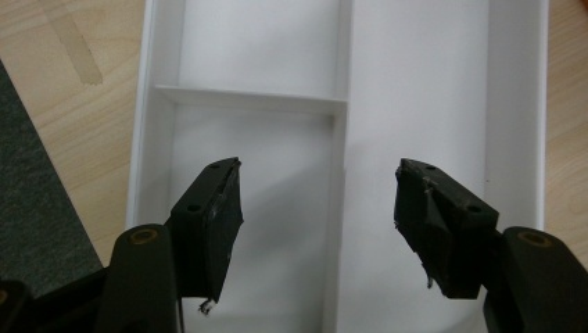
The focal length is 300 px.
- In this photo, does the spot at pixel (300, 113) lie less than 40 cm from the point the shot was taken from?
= yes
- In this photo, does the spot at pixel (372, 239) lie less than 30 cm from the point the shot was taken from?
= yes
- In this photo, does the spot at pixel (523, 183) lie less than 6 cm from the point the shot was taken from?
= no
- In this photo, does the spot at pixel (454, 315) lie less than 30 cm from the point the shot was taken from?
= yes
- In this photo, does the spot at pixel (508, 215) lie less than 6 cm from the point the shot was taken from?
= no
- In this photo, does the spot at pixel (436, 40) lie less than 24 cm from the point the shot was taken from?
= yes
